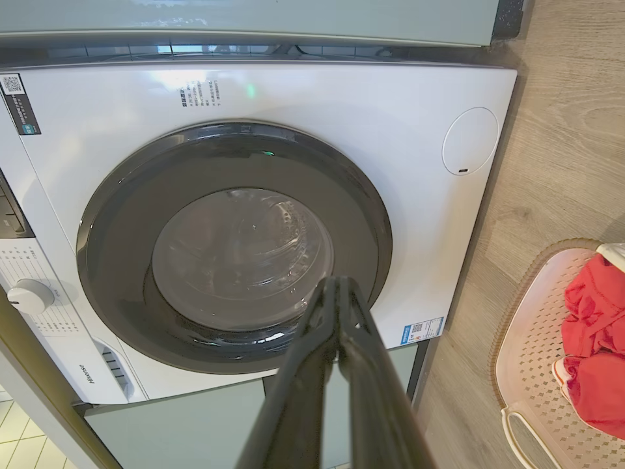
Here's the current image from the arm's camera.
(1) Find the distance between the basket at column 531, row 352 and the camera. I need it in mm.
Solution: Close to 436 mm.
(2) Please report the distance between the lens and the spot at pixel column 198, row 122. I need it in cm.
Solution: The spot at pixel column 198, row 122 sits about 42.0 cm away.
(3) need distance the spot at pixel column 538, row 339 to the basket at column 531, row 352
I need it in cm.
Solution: Roughly 2.2 cm in a straight line.
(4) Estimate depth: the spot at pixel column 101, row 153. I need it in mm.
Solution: Somewhere near 418 mm.
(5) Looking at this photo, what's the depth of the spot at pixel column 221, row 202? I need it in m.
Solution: It's 0.493 m away.
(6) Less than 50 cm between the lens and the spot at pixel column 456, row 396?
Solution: Nope
